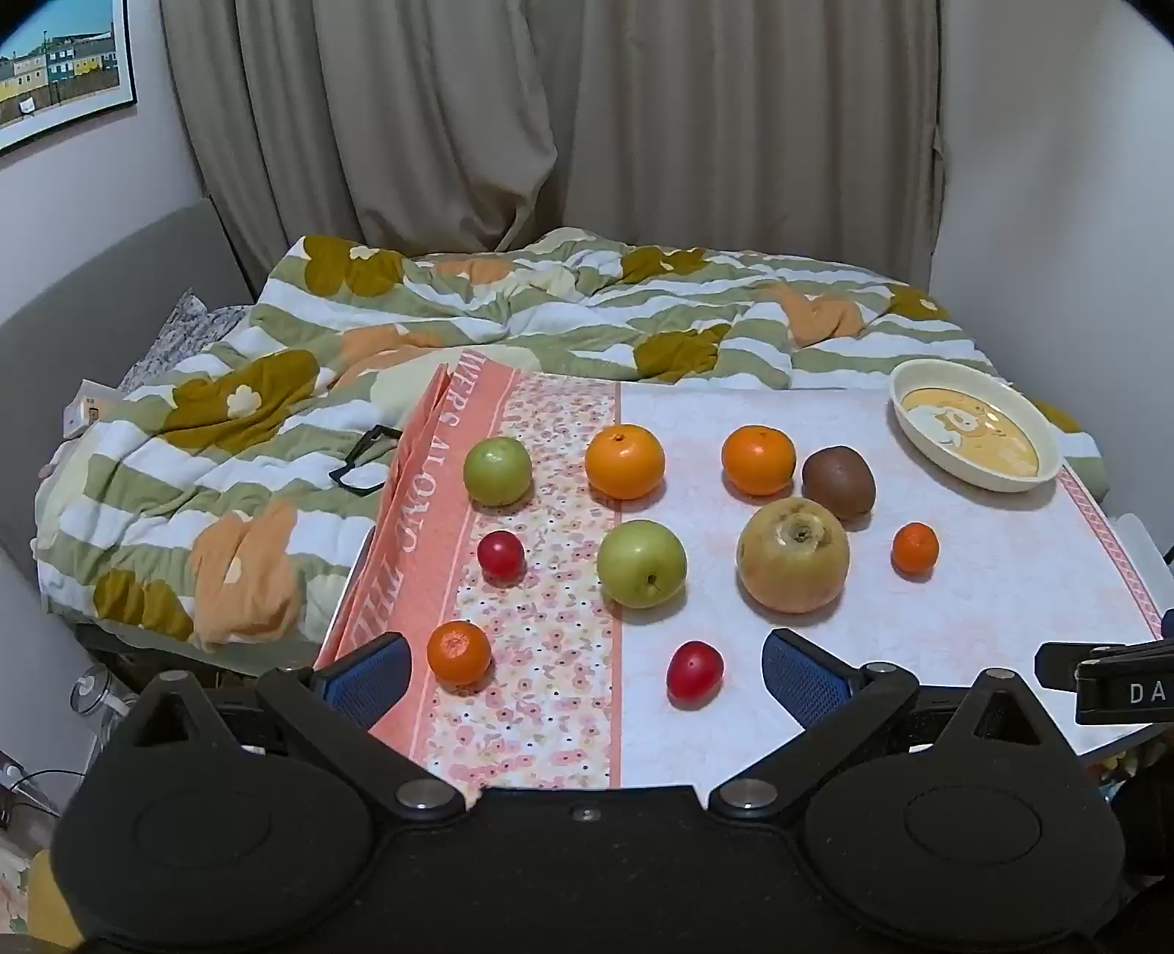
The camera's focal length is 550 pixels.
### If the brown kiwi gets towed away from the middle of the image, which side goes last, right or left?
left

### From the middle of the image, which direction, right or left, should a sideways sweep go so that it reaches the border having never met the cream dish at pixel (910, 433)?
left

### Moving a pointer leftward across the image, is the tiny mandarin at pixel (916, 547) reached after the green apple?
no

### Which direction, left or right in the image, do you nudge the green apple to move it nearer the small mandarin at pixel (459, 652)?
left

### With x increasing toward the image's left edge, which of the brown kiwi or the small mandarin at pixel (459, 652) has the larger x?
the small mandarin

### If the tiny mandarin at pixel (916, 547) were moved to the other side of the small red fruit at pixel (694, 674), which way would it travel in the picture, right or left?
left

